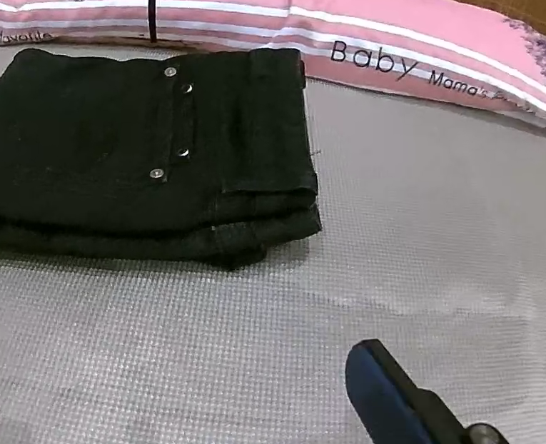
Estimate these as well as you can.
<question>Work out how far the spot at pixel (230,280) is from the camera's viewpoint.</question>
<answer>10.5 in.</answer>
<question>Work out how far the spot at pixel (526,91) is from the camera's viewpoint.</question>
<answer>17.9 in.</answer>
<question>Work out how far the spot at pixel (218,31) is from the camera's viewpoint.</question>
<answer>16.7 in.</answer>
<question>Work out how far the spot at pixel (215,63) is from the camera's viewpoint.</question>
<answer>12.9 in.</answer>
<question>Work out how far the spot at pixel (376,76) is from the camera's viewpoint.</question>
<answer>17.6 in.</answer>
